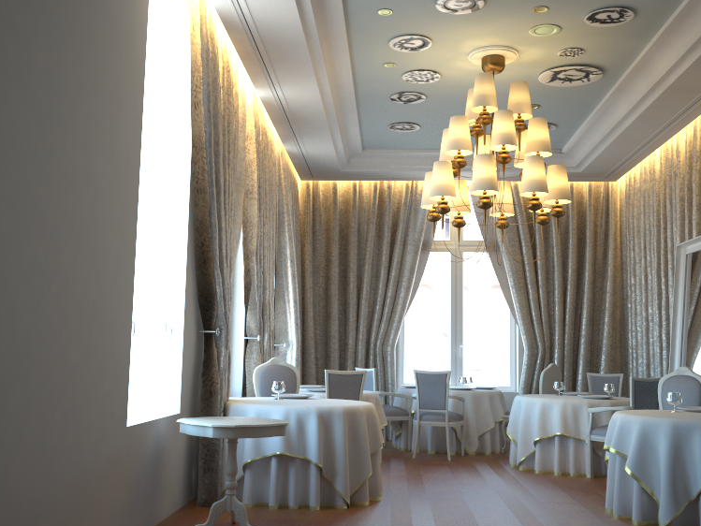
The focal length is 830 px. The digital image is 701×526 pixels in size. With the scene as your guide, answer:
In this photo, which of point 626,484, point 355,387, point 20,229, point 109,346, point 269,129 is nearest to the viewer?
point 20,229

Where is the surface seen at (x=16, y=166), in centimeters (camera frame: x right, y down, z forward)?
(-150, -43, 367)

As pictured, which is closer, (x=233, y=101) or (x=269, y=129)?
(x=233, y=101)

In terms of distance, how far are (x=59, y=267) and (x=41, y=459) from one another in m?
0.95

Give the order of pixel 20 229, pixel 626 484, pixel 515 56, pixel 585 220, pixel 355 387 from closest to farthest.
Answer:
pixel 20 229
pixel 626 484
pixel 515 56
pixel 355 387
pixel 585 220

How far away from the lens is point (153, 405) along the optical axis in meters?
6.68

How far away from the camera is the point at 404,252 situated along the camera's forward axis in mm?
13104

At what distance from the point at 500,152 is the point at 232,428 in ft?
12.3

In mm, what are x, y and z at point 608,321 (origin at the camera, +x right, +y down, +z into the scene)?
(3919, 886, 12790)

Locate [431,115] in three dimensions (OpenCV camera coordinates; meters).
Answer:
(1.03, -1.88, 10.57)

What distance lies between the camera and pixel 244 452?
271 inches

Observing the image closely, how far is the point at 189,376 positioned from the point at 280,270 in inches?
192

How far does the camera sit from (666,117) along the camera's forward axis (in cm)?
965

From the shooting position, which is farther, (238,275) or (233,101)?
(238,275)

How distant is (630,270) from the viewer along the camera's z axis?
12471mm

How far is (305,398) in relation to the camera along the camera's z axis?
26.2ft

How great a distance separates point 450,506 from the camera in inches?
281

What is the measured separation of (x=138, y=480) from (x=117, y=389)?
84 centimetres

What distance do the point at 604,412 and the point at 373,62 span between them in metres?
4.61

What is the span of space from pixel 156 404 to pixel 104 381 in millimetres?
1866

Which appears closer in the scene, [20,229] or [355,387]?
[20,229]

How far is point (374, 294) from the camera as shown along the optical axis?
519 inches

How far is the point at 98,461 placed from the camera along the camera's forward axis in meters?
4.80
